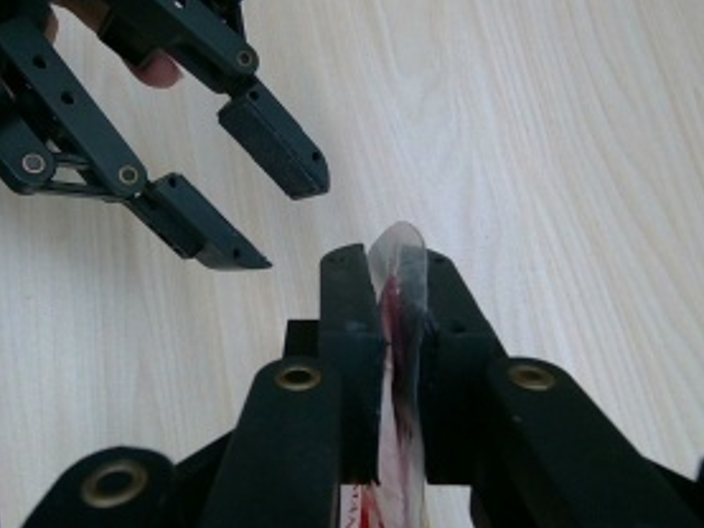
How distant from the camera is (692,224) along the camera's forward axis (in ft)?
1.090

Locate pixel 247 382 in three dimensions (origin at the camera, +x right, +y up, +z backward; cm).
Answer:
(-5.1, -5.8, -26.8)

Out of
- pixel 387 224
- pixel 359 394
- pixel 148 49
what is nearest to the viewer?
pixel 359 394

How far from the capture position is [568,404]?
0.218 feet

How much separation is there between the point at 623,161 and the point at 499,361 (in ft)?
0.998

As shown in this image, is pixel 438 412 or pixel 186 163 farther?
pixel 186 163

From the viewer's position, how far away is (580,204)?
1.057 feet

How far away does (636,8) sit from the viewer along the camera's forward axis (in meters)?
0.363

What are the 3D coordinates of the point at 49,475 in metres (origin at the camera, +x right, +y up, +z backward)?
(-0.136, -0.096, -0.244)

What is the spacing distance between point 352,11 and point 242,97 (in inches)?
7.47

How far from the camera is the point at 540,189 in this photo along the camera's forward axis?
320 mm

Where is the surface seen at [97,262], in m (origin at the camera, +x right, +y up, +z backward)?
(-0.126, 0.001, -0.269)

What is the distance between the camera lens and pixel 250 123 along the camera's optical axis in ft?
0.566

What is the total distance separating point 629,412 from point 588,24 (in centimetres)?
23.9

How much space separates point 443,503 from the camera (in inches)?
10.67

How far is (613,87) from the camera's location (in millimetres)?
345

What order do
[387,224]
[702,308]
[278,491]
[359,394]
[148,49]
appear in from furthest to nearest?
[702,308]
[387,224]
[148,49]
[359,394]
[278,491]

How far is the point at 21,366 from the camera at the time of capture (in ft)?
0.828

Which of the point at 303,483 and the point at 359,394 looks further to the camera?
the point at 359,394

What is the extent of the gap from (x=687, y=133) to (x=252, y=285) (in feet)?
0.927

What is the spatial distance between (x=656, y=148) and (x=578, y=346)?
0.137 meters

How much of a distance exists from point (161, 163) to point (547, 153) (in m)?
0.219

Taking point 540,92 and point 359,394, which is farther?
point 540,92
